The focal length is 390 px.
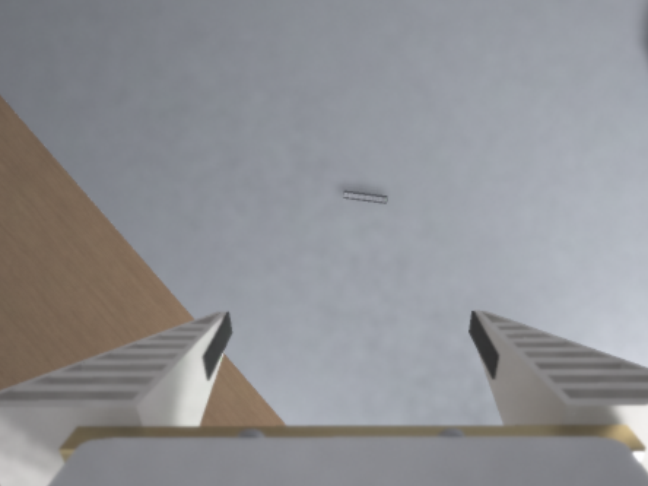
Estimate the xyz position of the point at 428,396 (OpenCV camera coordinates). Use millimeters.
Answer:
(82, 119, 289)

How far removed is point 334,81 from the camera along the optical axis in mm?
282

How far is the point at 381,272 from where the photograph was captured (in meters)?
0.288

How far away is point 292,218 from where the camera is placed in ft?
1.003

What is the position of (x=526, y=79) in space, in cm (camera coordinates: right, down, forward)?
(12.7, -10.1, 24.3)

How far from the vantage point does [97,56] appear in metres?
0.342

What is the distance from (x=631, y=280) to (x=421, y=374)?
0.503ft

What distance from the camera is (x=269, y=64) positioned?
0.296 m

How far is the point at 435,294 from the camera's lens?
0.278 m

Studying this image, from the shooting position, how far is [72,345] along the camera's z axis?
164.7cm

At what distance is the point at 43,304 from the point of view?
65.49 inches

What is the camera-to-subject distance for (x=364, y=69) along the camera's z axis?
0.900 feet

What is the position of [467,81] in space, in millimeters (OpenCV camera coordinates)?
(94, -103, 254)
